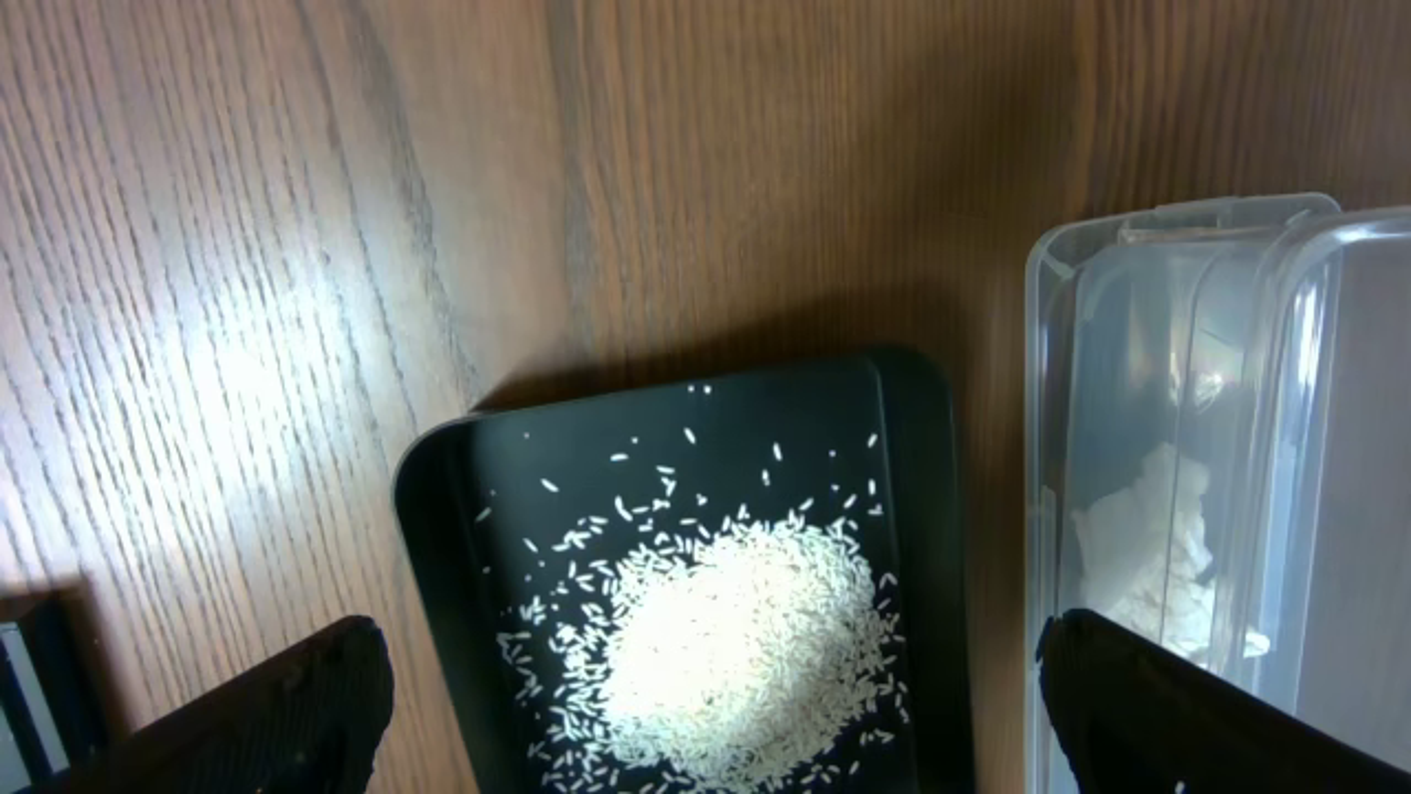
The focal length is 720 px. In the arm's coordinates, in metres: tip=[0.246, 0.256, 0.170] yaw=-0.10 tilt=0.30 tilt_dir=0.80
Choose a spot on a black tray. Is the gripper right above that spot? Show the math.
Black tray: at (810, 406)
Where the gripper would land: (619, 380)
Offset right in the image ≈ 0.074 m
Offset up in the image ≈ -0.012 m
Image right, in the arm's axes = (cos(yaw), sin(yaw)) = (cos(-0.10), sin(-0.10)) = (0.995, -0.100)
Image up, in the arm's axes = (-sin(yaw), cos(yaw)) = (0.100, 0.995)
Move = offset right * image right + offset up * image up = 0.074 * (0.995, -0.100) + (-0.012) * (0.100, 0.995) = (0.072, -0.019) m
Goal = tip + move = (0.246, 0.256) + (0.072, -0.019) = (0.318, 0.237) m
Length of the move = sqrt(0.072^2 + (-0.019)^2) = 0.074 m
Lined up (within 0.02 m)? 0.074 >= 0.02, so no
